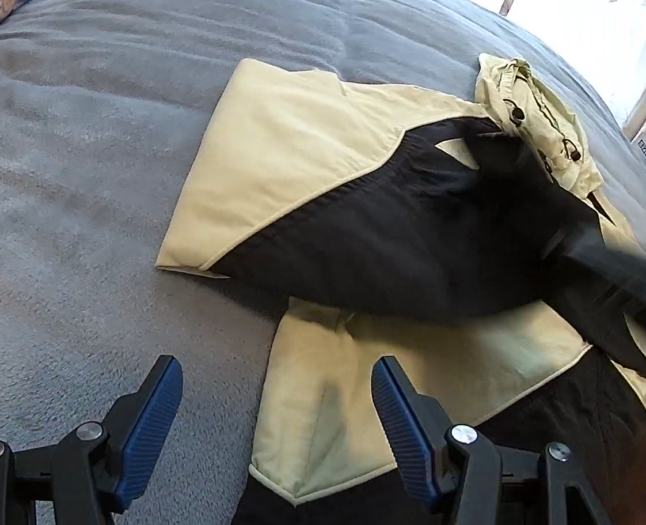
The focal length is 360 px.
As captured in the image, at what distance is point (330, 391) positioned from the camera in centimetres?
15.5

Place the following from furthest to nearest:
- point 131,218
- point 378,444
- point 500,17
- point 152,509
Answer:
1. point 500,17
2. point 131,218
3. point 378,444
4. point 152,509

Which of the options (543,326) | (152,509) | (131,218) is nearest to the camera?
(152,509)

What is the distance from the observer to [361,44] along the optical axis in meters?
0.396

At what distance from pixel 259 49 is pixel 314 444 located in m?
0.360

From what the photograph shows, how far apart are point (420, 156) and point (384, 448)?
0.687 feet

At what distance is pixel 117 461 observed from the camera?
60 millimetres

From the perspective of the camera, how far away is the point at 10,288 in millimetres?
128

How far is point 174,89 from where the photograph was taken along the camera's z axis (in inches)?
9.79

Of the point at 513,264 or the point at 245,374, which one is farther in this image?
the point at 513,264

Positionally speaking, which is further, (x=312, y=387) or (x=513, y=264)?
(x=513, y=264)

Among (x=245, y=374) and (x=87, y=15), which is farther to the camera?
(x=87, y=15)

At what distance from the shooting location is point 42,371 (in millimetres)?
117

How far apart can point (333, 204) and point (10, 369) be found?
183 millimetres

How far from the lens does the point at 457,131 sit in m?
0.329

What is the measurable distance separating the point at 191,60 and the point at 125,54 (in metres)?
0.068

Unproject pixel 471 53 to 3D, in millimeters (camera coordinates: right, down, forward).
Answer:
(271, -360, 504)

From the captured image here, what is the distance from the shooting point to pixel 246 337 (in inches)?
6.40

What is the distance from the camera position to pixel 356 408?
15.4 centimetres

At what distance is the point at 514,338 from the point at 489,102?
1.002 ft

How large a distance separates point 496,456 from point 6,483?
4.35 inches

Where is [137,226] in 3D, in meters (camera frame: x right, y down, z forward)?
(-0.100, -0.021, 0.174)

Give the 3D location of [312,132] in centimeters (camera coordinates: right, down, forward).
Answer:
(-0.5, -8.4, 22.0)
